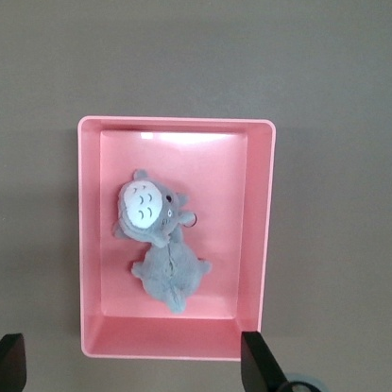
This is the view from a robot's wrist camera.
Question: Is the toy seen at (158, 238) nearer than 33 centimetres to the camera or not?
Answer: No

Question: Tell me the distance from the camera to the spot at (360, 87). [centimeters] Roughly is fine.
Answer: 55

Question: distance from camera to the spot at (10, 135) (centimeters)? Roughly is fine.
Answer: 52

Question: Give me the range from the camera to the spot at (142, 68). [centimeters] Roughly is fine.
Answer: 52

